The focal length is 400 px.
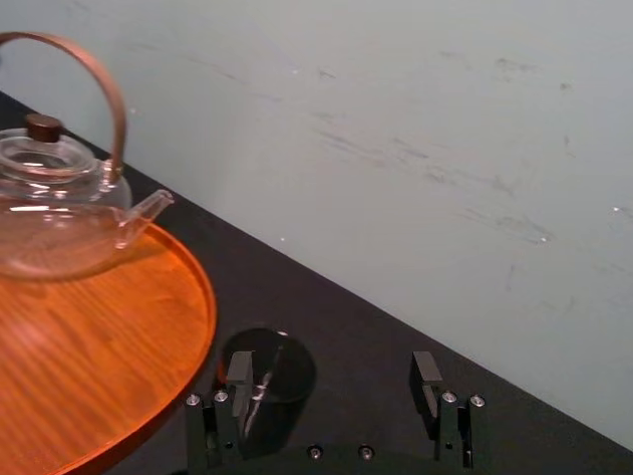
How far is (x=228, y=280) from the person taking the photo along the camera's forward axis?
1.392ft

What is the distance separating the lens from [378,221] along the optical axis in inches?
18.07

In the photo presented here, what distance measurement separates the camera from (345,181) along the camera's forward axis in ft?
1.524

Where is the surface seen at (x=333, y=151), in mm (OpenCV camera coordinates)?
(20, -100, 462)

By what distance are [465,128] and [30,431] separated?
42.1 centimetres

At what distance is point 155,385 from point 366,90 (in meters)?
0.347

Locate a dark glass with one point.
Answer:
(275, 367)

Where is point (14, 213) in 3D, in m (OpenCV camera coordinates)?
(-0.232, -0.019, 0.303)

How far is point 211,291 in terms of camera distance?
0.372 m

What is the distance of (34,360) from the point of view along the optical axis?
0.873ft

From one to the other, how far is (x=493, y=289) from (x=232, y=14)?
43.8 cm

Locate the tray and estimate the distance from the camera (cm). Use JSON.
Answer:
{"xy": [85, 359], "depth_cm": 27.9}

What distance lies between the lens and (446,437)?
141 millimetres

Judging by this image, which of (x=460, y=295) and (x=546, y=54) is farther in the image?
(x=460, y=295)

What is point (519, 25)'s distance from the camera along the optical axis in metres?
0.356

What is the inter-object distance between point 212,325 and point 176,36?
397mm

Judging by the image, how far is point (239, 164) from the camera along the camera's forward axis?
0.524m

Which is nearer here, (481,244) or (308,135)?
(481,244)
